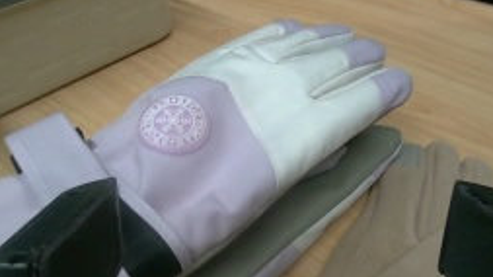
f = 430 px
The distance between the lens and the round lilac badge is 6.8 inches.
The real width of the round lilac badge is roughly 1.1 inches.
